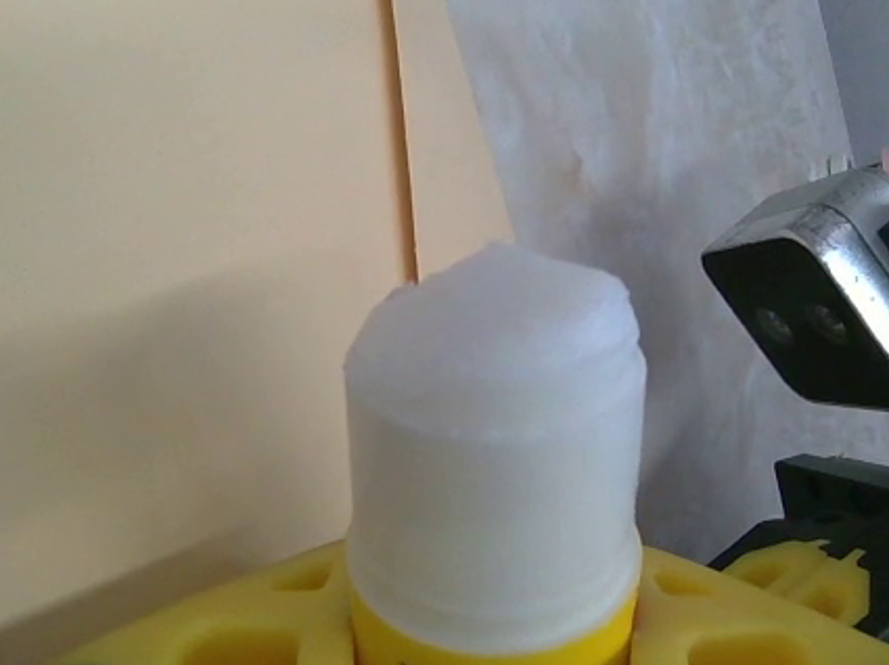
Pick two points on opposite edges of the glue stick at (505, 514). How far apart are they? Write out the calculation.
True size ≈ 2.2 cm
Edge pixels: (354, 514), (632, 514)
Size in pixels = 632 - 354 = 278 px
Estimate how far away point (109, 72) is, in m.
0.09
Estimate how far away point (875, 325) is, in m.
0.14
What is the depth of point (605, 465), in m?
0.06
